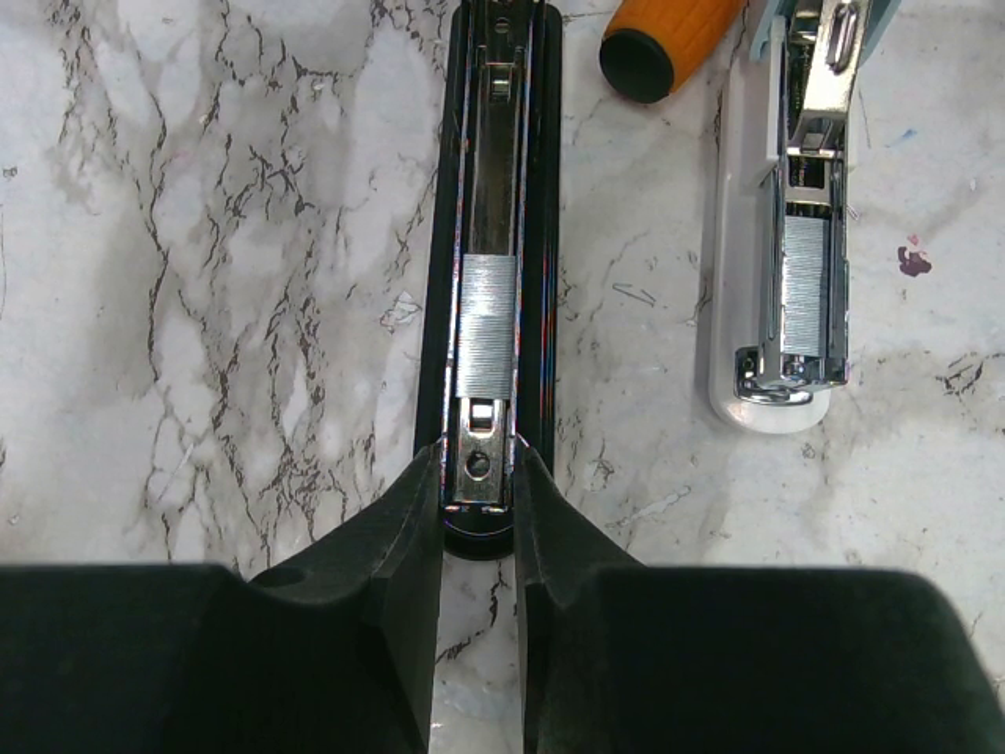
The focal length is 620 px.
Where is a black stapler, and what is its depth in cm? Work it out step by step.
Location: (542, 283)
Opposite edges: (429, 278), (558, 281)
Size in the image = sqrt((558 - 429)**2 + (281 - 278)**2) = 129 px
Real size ~ 3.1 cm
Depth = focal length * real size / size in the image = 620 * 3.1 / 129 = 14.9 cm
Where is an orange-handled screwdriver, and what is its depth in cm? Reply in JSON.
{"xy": [668, 40], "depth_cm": 15.0}
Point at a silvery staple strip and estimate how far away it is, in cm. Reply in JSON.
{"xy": [487, 322], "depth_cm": 13.9}
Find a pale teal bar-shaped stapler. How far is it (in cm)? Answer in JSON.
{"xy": [785, 283], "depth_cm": 14.3}
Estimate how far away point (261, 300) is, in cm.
17.1
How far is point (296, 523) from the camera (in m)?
0.164
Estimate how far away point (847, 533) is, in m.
0.160
